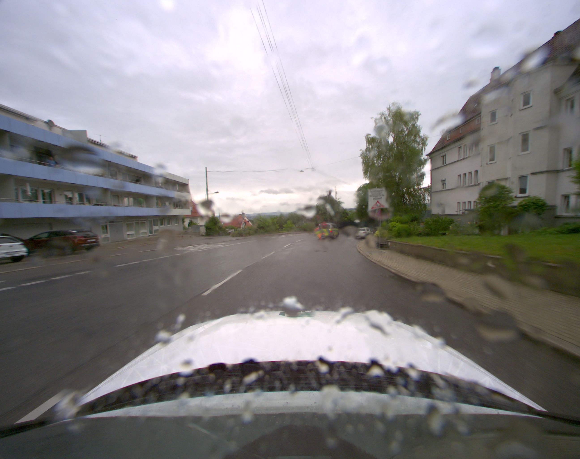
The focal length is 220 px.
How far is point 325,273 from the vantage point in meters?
7.45

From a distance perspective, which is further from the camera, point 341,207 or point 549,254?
point 341,207

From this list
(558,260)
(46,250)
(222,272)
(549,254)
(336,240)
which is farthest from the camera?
(336,240)

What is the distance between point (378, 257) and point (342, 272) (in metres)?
3.94

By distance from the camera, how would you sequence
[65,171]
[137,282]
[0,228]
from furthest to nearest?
[65,171], [0,228], [137,282]

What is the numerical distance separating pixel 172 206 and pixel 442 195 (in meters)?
40.3

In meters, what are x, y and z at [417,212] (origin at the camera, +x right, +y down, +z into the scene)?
(16.83, -2.12, 29.57)

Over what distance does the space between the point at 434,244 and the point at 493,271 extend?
10.0 ft

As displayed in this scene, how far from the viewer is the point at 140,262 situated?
10.2 meters

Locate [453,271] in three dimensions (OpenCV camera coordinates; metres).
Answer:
(4.72, 1.27, 6.43)

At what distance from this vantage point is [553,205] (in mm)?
14494

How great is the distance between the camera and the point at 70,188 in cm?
1957

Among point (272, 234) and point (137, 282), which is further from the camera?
point (272, 234)

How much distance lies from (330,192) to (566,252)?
5133 cm

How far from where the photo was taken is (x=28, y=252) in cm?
1180

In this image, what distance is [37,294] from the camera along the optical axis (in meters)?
5.31

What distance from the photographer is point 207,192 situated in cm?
3225

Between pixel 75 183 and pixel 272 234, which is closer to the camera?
pixel 75 183

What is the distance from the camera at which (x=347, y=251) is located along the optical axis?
14588 millimetres

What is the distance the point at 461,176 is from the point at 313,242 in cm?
1789

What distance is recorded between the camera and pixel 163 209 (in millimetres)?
31489

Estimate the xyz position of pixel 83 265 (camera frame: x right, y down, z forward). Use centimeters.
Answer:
(-933, 162, 962)

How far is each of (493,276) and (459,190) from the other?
23121 mm
